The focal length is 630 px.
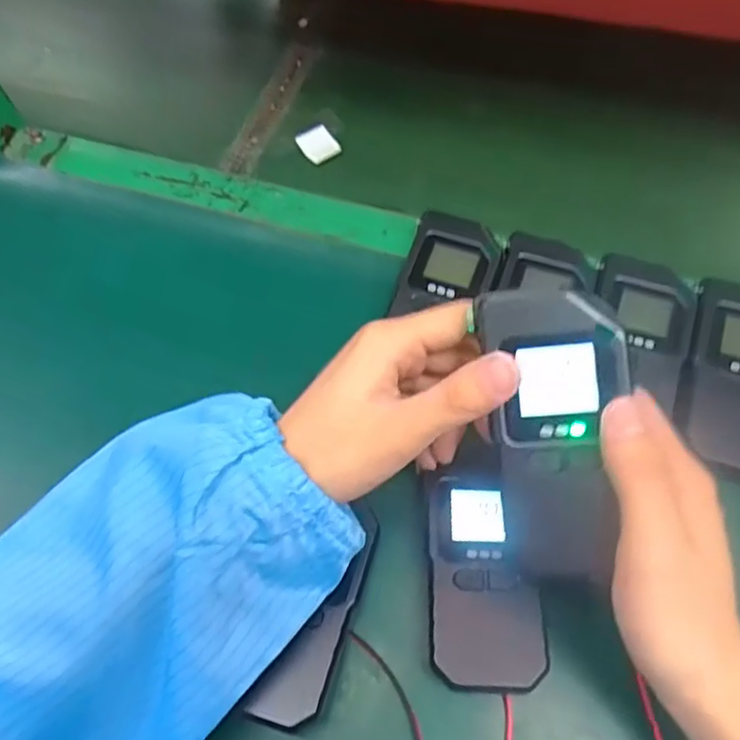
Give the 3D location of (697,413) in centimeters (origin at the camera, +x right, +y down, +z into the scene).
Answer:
(18.1, 2.4, 34.7)

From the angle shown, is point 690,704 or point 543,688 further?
point 543,688

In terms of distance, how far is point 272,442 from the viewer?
0.27m

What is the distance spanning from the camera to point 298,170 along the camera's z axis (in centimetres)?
47.1

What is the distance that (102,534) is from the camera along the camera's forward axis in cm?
27.4

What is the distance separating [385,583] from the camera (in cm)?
34.3

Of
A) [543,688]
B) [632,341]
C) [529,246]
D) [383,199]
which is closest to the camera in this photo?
[543,688]

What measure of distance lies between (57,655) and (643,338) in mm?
338

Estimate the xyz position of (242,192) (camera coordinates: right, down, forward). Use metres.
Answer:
(-0.092, -0.128, 0.454)

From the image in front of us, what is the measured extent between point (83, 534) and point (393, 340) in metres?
0.16

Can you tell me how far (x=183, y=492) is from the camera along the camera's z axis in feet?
0.85

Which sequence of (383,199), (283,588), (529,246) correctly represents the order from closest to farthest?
(283,588) → (529,246) → (383,199)

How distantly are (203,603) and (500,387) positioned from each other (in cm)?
14.8

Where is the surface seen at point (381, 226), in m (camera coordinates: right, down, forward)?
(0.008, -0.099, 0.437)

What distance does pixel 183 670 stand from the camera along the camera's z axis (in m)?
0.25

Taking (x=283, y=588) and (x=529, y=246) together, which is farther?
(x=529, y=246)

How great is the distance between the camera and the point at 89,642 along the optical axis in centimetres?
26.2

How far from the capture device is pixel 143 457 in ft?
0.91

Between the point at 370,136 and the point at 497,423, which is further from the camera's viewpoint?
the point at 370,136

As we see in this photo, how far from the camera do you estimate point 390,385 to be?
27.4 cm

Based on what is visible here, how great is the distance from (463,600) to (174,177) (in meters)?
0.35

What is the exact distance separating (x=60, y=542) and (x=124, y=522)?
0.116 ft
